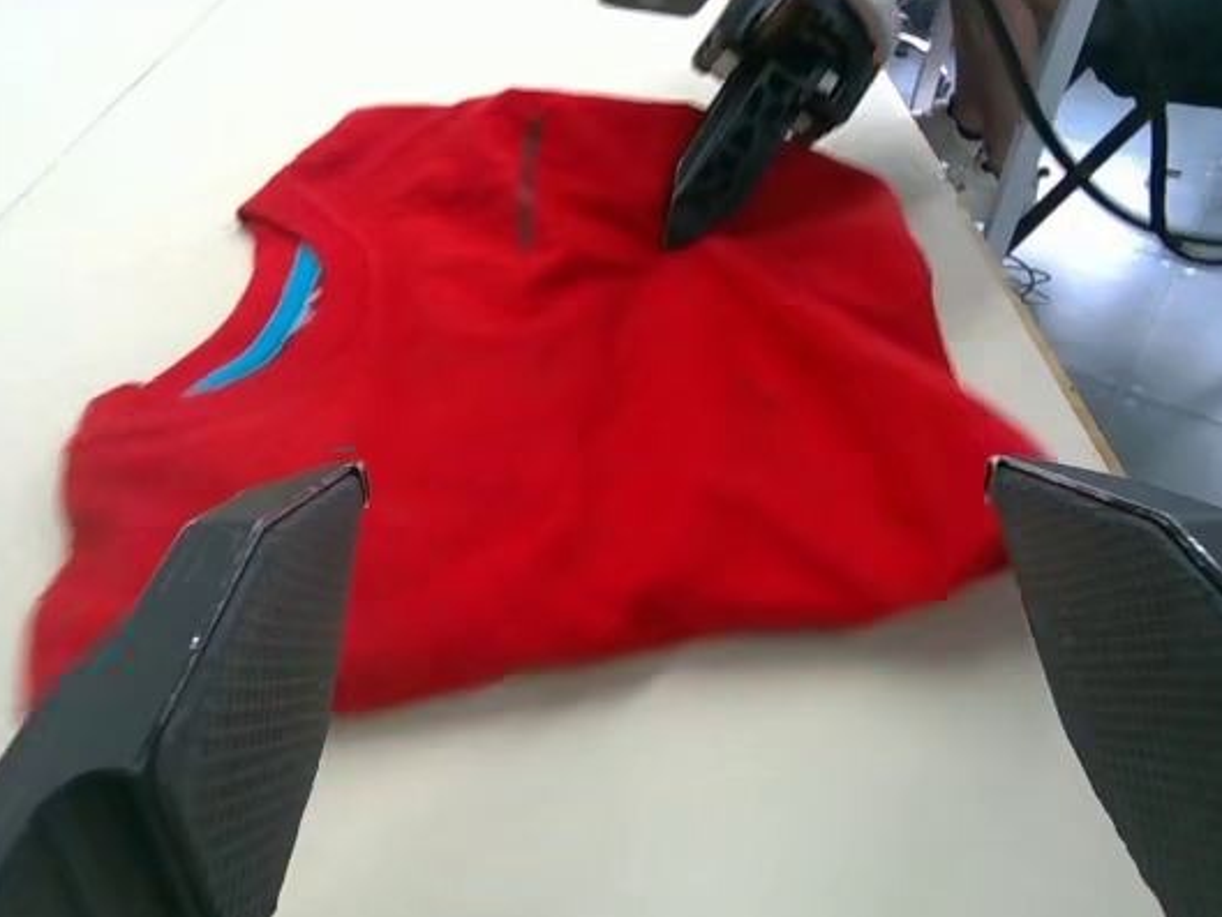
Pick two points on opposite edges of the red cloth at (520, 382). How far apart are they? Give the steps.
Actual span ≈ 25.8 cm
Endpoints: (67, 463), (931, 310)
Apparent span = √((931 - 67)² + (463 - 310)²) = 877 px
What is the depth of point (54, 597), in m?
0.211
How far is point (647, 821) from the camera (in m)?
0.174
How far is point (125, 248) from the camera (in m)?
0.326
